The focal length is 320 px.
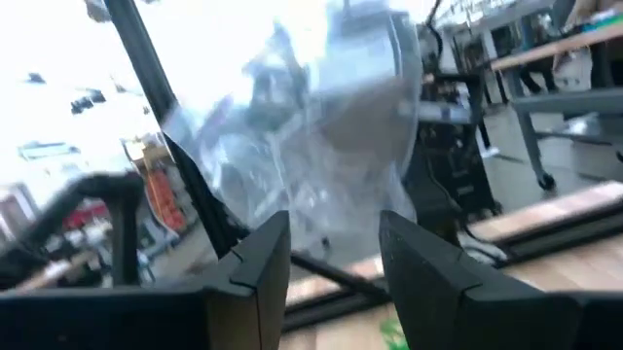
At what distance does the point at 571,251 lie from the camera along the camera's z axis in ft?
1.645

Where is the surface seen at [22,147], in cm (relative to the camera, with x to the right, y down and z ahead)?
(-325.4, -28.6, 354.7)

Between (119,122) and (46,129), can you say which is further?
(119,122)

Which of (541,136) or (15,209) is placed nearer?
(541,136)

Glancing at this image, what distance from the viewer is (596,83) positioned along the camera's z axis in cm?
222.3

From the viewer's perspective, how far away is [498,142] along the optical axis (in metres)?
3.505

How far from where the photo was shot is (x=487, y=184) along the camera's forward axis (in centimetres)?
206.7

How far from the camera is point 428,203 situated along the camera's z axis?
1.479 ft

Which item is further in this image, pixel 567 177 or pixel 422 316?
pixel 567 177

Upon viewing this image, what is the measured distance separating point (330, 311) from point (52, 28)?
469.7 centimetres

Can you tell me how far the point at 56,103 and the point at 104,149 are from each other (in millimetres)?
715

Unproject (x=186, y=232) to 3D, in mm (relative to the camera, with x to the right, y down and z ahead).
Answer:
(-1778, 867, 4529)

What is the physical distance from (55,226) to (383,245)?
0.594m

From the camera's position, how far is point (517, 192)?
2308 millimetres

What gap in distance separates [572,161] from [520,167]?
1.182 feet

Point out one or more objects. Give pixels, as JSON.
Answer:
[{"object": "bag", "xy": [331, 127]}]

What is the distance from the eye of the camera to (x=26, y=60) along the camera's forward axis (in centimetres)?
350.6

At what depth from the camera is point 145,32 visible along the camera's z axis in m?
0.512
